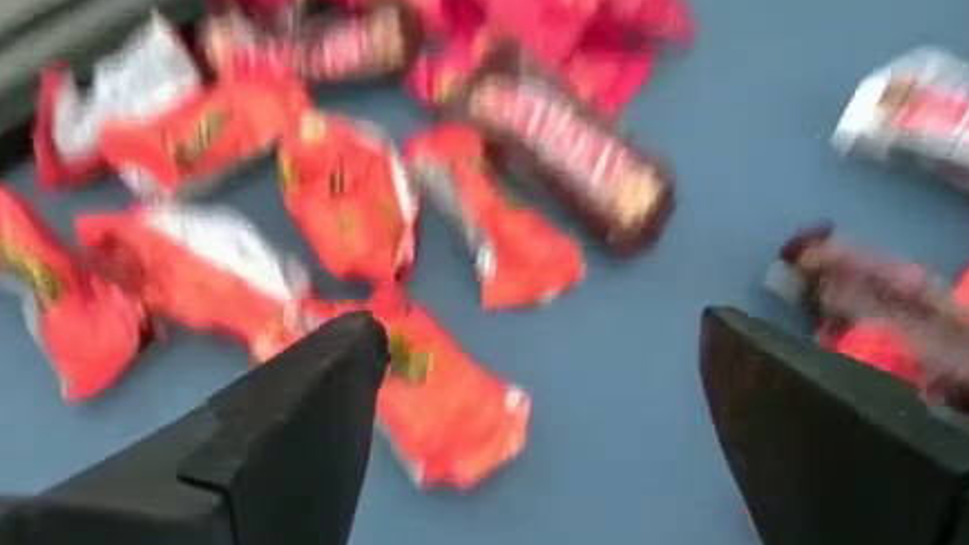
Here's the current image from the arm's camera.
Question: Which side of the orange foil-wrapped sweet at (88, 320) do I nudge, right or left, so it ends up closer to the middle of the image?
Answer: Left

Question: To drag the orange foil-wrapped sweet away from the centre of the photo, which way should it be pulled, left or right?
Answer: Left

Question: Which side should I shove the orange-wrapped candy at (177, 153) from, right or left, so it slides out of the frame across the more distant side edge?
Answer: Left

